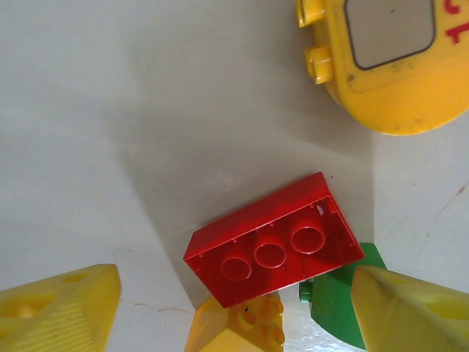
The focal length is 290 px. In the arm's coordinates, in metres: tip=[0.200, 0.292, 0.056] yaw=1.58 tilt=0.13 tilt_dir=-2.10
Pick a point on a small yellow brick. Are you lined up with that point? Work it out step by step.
Small yellow brick: at (241, 323)
Going straight down, the gripper lands at: (243, 237)
Gap right in the picture ~ 0.001 m
Gap up in the picture ~ -0.038 m
Picture right, in the arm's axes = (cos(yaw), sin(yaw)) = (cos(1.58), sin(1.58)) = (-0.009, 1.000)
Picture up, in the arm's axes = (-sin(yaw), cos(yaw)) = (-1.000, -0.009)
Move = gap right * picture right + gap up * picture up = 0.001 * (-0.009, 1.000) + (-0.038) * (-1.000, -0.009) = (0.038, 0.001) m
New position = tip + move = (0.200, 0.292) + (0.038, 0.001) = (0.238, 0.293) m
Distance to move = sqrt(0.038**2 + 0.001**2) = 0.038 m
Lined up (within 0.02 m)? 0.038 >= 0.02, so no
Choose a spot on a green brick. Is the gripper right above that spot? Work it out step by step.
Green brick: at (333, 297)
Going straight down, the gripper lands at: (243, 237)
Gap right in the picture ~ 0.038 m
Gap up in the picture ~ -0.023 m
Picture right, in the arm's axes = (cos(yaw), sin(yaw)) = (cos(1.58), sin(1.58)) = (-0.009, 1.000)
Picture up, in the arm's axes = (-sin(yaw), cos(yaw)) = (-1.000, -0.009)
Move = gap right * picture right + gap up * picture up = 0.038 * (-0.009, 1.000) + (-0.023) * (-1.000, -0.009) = (0.023, 0.038) m
New position = tip + move = (0.200, 0.292) + (0.023, 0.038) = (0.223, 0.330) m
Distance to move = sqrt(0.023**2 + 0.038**2) = 0.044 m
Lined up (within 0.02 m)? 0.044 >= 0.02, so no
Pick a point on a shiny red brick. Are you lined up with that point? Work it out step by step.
Shiny red brick: at (275, 249)
Going straight down, the gripper lands at: (243, 237)
Gap right in the picture ~ 0.013 m
Gap up in the picture ~ -0.004 m
Picture right, in the arm's axes = (cos(yaw), sin(yaw)) = (cos(1.58), sin(1.58)) = (-0.009, 1.000)
Picture up, in the arm's axes = (-sin(yaw), cos(yaw)) = (-1.000, -0.009)
Move = gap right * picture right + gap up * picture up = 0.013 * (-0.009, 1.000) + (-0.004) * (-1.000, -0.009) = (0.004, 0.013) m
New position = tip + move = (0.200, 0.292) + (0.004, 0.013) = (0.204, 0.305) m
Distance to move = sqrt(0.004**2 + 0.013**2) = 0.014 m
Lined up (within 0.02 m)? 0.014 < 0.02, so yes
